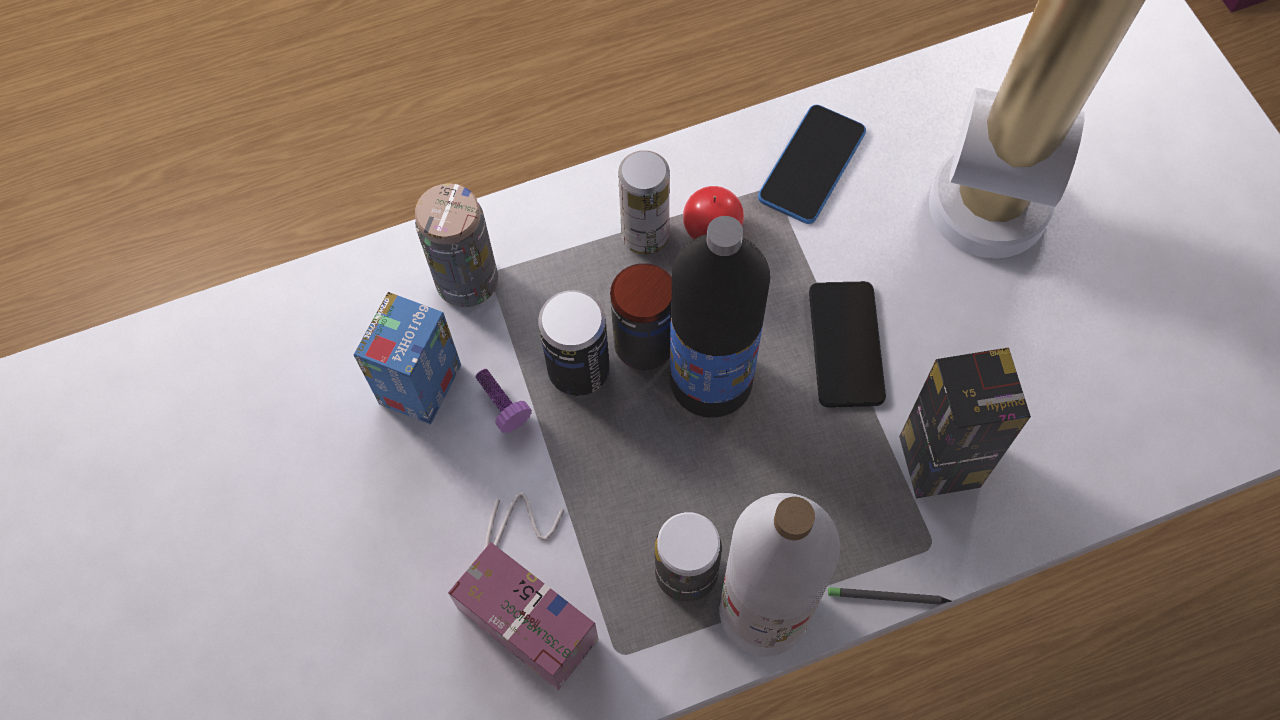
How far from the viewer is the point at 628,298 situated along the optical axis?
1266mm

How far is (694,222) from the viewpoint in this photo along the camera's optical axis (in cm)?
138.5

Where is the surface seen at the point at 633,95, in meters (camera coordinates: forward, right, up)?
(2.426, -0.012, 0.498)

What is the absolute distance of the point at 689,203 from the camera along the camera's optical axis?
139.3cm

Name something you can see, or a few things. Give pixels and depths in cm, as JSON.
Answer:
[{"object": "bolt", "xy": [504, 404], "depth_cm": 132.5}]

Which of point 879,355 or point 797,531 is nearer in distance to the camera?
point 797,531

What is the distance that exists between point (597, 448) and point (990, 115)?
1.693ft

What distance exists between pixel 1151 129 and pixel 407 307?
87.3 cm

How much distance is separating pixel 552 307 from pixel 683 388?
158mm

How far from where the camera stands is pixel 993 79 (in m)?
1.515

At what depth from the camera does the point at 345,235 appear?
2.309 meters

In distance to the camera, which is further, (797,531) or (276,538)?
(276,538)

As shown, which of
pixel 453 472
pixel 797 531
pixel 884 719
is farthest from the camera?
pixel 884 719

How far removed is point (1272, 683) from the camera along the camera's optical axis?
1.965 meters

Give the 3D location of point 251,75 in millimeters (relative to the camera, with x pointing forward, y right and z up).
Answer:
(2456, -741, 542)

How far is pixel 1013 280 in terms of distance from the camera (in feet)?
4.612

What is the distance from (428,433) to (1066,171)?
0.699 meters

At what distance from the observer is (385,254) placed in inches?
56.28
